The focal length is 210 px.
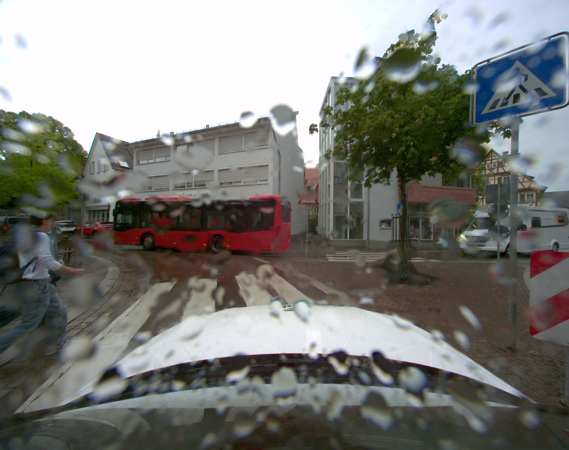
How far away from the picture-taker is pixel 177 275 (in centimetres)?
1143

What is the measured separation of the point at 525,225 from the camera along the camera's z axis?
10.5m

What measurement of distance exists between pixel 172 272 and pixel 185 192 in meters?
9.58

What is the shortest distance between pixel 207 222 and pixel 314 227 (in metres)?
15.3

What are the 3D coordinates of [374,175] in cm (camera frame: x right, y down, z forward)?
(312, -172, 772)

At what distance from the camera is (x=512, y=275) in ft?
20.2

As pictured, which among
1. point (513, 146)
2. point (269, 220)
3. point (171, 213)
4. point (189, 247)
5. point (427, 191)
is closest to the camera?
point (513, 146)

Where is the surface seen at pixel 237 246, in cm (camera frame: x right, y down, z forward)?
(-261, 116, 1080)

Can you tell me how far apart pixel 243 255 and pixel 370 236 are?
945 cm

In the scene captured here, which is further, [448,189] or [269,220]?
[448,189]

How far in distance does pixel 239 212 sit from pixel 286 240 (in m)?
2.84

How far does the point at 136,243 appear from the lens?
12.2 metres

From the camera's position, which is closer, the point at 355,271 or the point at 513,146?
the point at 513,146

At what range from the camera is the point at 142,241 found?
1212 centimetres

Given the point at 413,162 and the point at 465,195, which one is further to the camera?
the point at 465,195

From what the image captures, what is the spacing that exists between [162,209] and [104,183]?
63.7 ft

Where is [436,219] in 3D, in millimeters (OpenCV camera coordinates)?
(12551, -326, 18026)

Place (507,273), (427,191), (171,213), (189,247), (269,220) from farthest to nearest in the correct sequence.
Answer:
(427,191) > (171,213) > (189,247) > (269,220) > (507,273)

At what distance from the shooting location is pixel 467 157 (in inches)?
231

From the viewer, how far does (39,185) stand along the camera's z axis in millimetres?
9850

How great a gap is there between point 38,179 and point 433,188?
23457 mm

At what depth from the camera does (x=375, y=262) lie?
843 centimetres

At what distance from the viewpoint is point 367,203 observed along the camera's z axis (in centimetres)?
1562
